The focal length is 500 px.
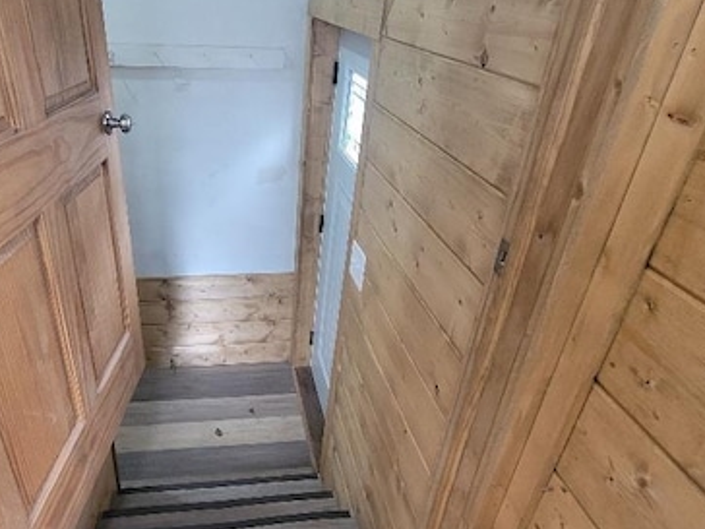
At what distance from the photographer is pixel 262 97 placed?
2.41 metres

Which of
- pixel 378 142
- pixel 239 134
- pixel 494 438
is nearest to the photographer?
pixel 494 438

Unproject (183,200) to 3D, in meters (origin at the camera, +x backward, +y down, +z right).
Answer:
(-2.56, -0.34, -0.92)

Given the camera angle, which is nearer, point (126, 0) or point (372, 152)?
point (372, 152)

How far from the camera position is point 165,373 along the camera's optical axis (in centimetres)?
294

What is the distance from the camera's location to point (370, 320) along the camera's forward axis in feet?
5.14

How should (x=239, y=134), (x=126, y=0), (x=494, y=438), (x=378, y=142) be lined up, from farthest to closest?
(x=239, y=134) → (x=126, y=0) → (x=378, y=142) → (x=494, y=438)

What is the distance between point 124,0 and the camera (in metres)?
2.07

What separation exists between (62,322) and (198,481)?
64.6 inches

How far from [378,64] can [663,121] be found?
3.08 feet

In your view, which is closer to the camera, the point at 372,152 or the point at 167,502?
the point at 372,152

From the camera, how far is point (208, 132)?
2.43 m

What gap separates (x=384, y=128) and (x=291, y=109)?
47.4 inches

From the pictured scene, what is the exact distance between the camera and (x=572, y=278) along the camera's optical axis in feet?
2.42

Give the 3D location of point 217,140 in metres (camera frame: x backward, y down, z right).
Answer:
(-2.46, -0.63, -0.70)

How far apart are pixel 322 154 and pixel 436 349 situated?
164 centimetres

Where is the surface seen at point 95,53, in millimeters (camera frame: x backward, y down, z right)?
(-1265, -571, -698)

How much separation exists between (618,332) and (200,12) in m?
2.15

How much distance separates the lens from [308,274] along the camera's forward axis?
2.88 metres

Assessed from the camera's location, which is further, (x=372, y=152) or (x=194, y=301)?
(x=194, y=301)

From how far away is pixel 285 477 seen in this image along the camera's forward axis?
8.26ft

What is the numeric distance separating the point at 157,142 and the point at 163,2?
2.05ft

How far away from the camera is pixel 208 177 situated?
100 inches
